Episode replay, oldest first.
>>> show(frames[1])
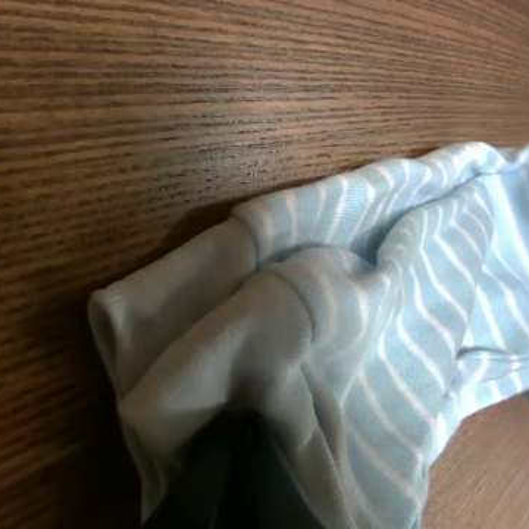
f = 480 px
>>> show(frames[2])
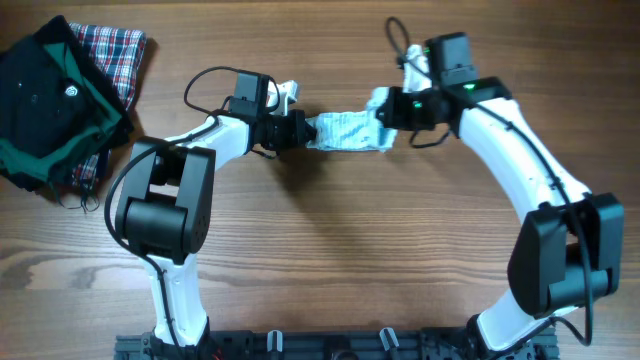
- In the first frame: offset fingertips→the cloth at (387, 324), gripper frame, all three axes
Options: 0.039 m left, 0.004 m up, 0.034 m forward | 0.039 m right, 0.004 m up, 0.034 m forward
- 0.039 m right, 0.004 m up, 0.034 m forward
